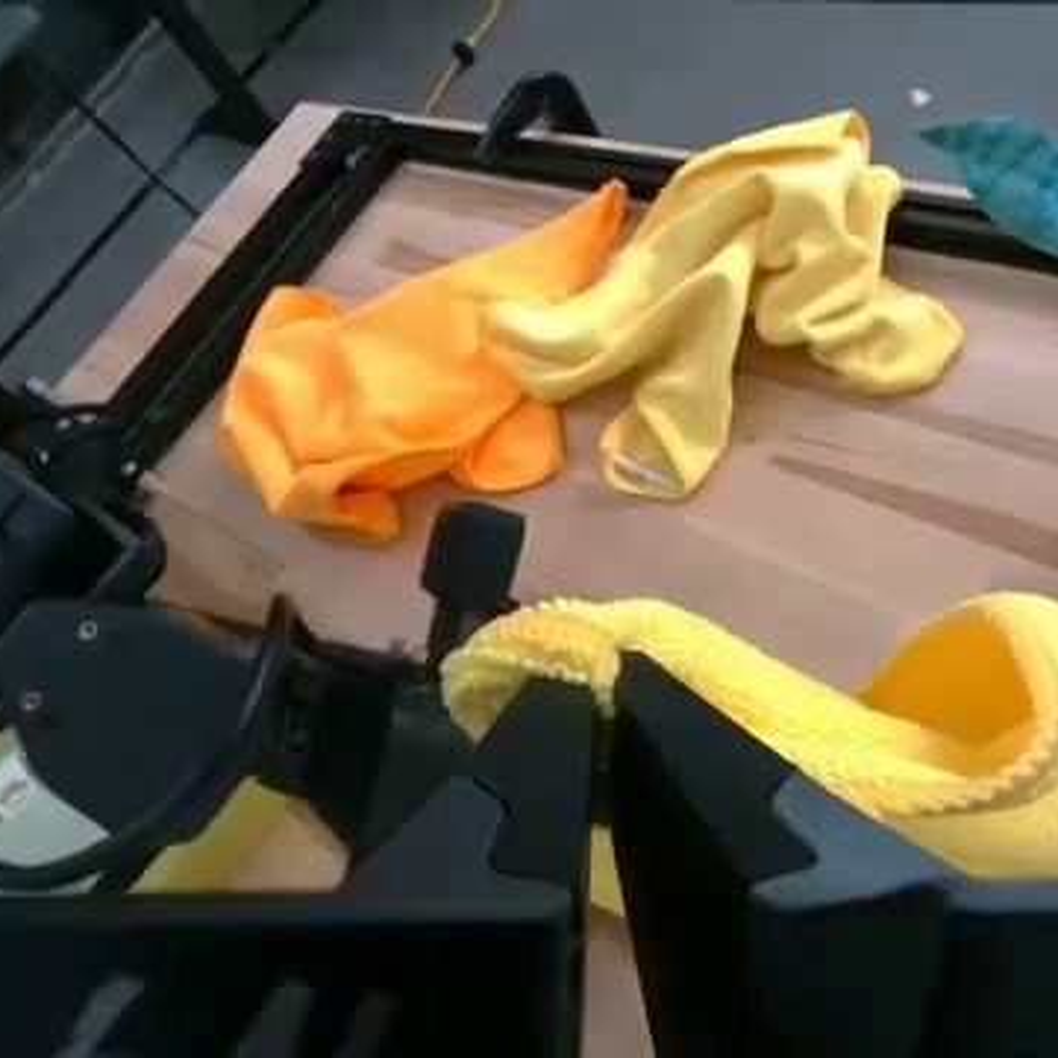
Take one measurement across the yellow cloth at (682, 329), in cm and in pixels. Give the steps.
Actual size: about 19.1 cm
Edge pixels: (540, 396), (884, 237)
Size in pixels = sqrt((884 - 540)^2 + (396 - 237)^2) = 379 px
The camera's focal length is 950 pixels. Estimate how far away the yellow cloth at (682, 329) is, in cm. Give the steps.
Depth = focal length * actual size / size in pixels = 950 * 19.1 / 379 = 47.9 cm
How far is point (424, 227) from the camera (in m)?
0.692
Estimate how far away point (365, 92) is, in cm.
265.9
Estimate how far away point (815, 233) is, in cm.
45.1
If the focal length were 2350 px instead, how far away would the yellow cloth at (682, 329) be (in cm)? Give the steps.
Depth = focal length * actual size / size in pixels = 2350 * 19.1 / 379 = 118.4 cm
